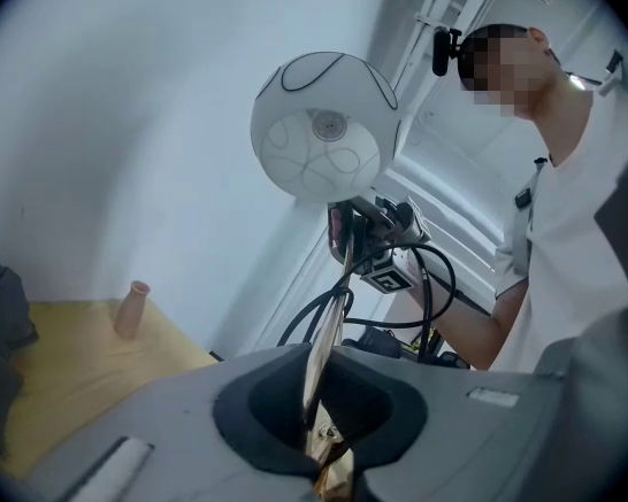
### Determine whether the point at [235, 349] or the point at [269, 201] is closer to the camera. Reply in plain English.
Looking at the point at [235, 349] and the point at [269, 201], what sits nearer the lens is the point at [269, 201].

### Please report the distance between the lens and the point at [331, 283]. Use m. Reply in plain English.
The point at [331, 283] is at a depth of 1.183 m.

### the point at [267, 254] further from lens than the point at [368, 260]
Yes.

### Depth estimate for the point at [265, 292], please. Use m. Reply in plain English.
The distance between the lens and the point at [265, 292] is 1.225 m.

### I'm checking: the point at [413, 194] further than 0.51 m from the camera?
Yes.

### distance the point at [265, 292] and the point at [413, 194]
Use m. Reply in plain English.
Going straight from the point at [265, 292] to the point at [413, 194] covers 1.335 m.

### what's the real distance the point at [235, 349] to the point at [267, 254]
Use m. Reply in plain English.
The straight-line distance between the point at [235, 349] and the point at [267, 254] is 0.805 m.

